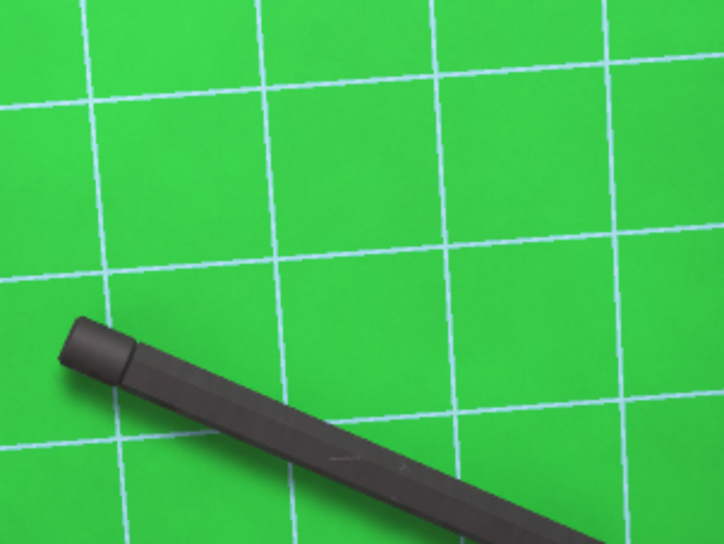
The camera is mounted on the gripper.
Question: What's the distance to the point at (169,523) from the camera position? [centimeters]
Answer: Somewhere near 21.3 centimeters.

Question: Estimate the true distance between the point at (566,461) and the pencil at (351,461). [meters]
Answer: Estimated: 0.049 meters.

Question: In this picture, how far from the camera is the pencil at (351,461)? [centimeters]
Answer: Roughly 20.6 centimeters from the viewpoint.

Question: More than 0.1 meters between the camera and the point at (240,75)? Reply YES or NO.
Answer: YES.

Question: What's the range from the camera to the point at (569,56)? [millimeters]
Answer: 210 millimeters or so.

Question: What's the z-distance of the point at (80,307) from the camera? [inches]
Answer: 7.9 inches from the camera.

